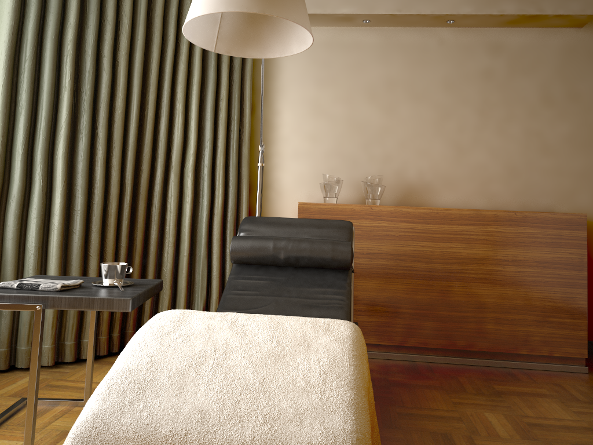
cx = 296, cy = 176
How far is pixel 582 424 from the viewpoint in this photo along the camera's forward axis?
2.12 m

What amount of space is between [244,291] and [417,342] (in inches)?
49.9

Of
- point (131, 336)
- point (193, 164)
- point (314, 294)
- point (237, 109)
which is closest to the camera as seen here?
point (314, 294)

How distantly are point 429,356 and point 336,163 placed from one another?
1364 mm

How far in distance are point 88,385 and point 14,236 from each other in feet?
2.86

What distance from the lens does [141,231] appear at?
9.70 feet

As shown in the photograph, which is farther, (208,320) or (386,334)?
(386,334)

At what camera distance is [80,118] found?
272 centimetres

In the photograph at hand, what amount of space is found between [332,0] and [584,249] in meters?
2.18

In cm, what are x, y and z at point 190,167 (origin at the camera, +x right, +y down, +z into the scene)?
(-65, -6, 314)

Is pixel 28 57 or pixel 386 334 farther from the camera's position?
pixel 386 334

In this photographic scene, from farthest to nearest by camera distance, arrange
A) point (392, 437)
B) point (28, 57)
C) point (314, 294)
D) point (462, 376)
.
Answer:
1. point (462, 376)
2. point (28, 57)
3. point (314, 294)
4. point (392, 437)

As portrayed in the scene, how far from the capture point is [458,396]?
2403 mm

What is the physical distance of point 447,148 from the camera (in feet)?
11.4

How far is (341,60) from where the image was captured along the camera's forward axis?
142 inches

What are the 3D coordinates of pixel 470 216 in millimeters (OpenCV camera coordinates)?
(1023, 238, 3006)

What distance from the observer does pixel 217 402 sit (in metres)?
1.09

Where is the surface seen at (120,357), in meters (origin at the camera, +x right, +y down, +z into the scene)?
(-0.43, 0.44, 1.25)

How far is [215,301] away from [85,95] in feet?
4.65

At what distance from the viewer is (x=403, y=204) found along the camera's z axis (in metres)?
3.48

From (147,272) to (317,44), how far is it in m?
1.92

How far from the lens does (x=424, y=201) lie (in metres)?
3.47
